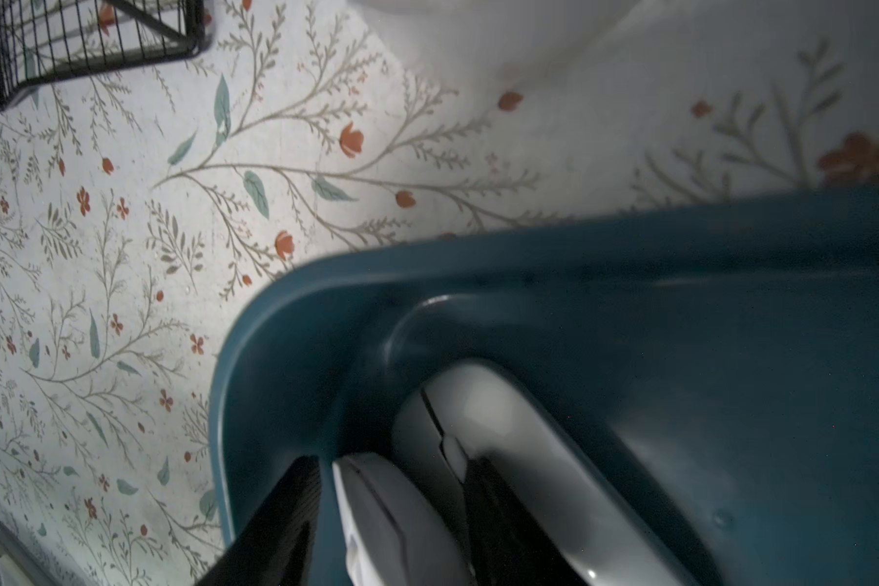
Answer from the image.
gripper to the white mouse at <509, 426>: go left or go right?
Right
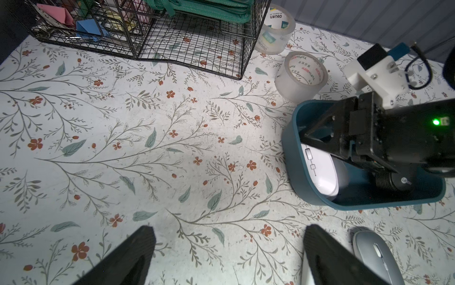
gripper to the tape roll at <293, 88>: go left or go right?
Right
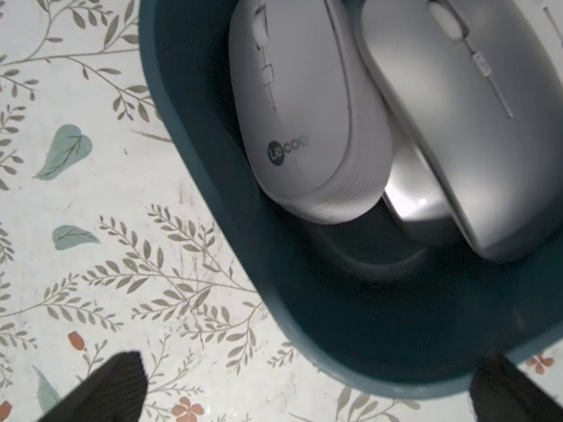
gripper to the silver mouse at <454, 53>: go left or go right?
Right
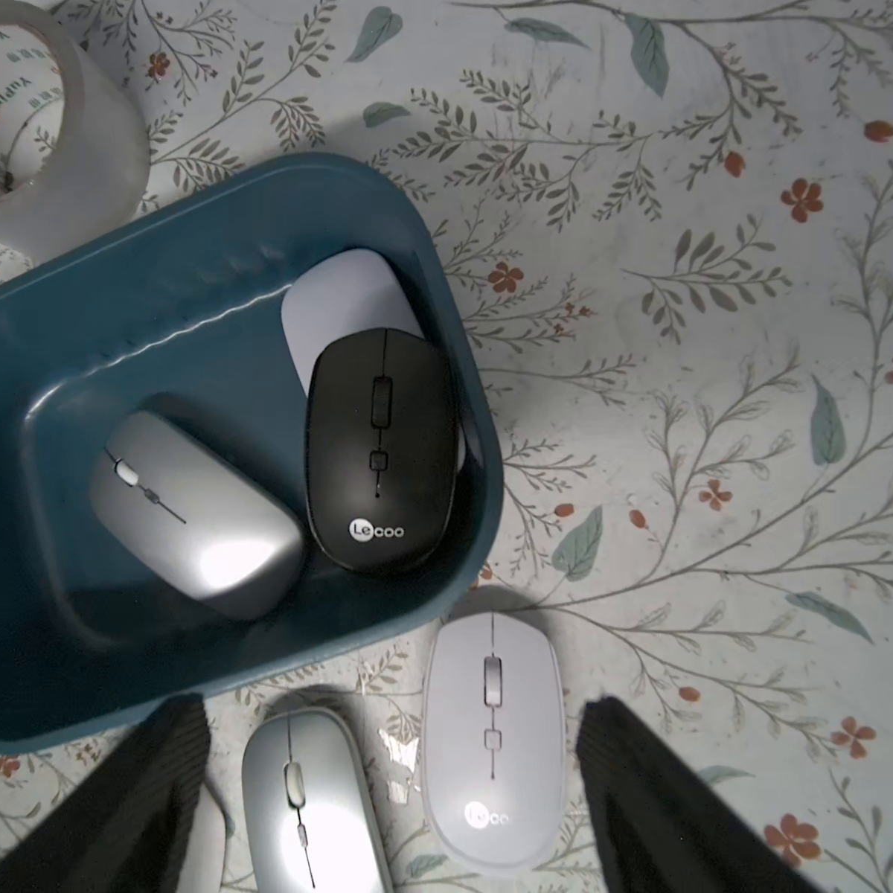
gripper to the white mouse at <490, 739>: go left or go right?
Right
